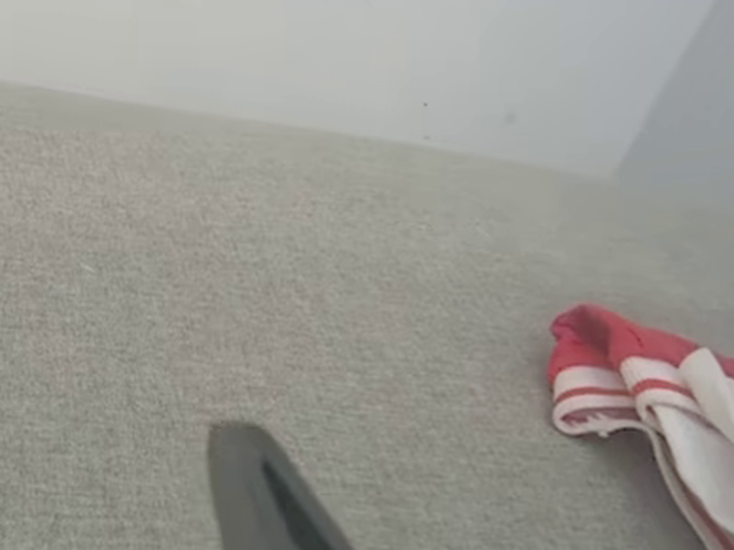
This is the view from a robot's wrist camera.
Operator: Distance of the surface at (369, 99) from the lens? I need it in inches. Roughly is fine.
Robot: 26 inches.
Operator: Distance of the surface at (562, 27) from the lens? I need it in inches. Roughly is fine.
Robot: 27 inches.
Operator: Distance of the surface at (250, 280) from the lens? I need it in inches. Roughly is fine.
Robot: 11 inches.
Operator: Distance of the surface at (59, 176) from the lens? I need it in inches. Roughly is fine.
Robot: 12 inches.
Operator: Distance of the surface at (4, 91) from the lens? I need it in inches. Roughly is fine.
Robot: 14 inches.
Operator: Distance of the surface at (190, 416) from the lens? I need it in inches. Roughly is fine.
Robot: 9 inches.
